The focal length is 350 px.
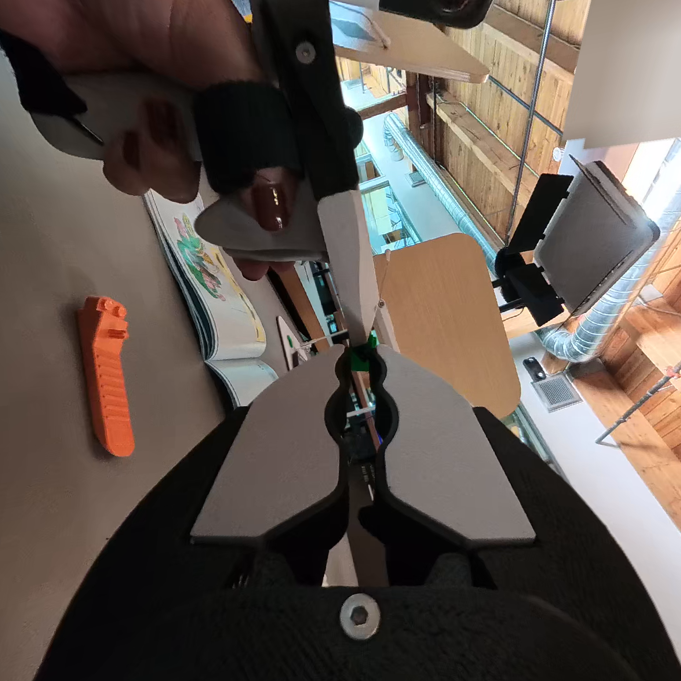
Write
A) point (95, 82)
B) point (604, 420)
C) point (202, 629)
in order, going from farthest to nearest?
point (604, 420)
point (95, 82)
point (202, 629)

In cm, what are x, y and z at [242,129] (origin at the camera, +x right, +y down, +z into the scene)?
(-2.8, -6.0, 11.1)

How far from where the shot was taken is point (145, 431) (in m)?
0.177

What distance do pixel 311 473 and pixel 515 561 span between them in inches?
1.65

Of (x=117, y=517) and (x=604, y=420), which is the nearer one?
(x=117, y=517)

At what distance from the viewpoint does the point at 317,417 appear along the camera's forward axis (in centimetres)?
9.0

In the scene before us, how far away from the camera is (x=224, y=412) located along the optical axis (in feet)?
0.894

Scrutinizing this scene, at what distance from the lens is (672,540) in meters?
2.890

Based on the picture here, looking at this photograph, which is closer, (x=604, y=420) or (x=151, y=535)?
(x=151, y=535)

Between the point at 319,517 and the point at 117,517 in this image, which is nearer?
the point at 319,517

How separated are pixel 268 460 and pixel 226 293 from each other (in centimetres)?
28.2

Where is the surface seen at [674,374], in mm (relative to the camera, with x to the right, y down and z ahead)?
(2379, 253, 2351)

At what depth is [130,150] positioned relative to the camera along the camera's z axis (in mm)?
139

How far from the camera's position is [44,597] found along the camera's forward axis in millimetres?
105

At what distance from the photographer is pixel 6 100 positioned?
0.586 feet

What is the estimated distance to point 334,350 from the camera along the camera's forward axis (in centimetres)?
12.1

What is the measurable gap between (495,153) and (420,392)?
5.487m

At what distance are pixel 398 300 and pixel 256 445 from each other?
20.58 inches

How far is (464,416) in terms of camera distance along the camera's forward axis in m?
0.089

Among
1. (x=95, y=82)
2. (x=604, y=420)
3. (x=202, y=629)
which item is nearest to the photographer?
(x=202, y=629)

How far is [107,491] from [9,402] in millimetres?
47

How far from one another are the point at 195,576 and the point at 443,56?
22.97 inches

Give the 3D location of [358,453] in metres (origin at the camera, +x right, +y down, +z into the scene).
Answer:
(0.104, 0.632, 1.894)
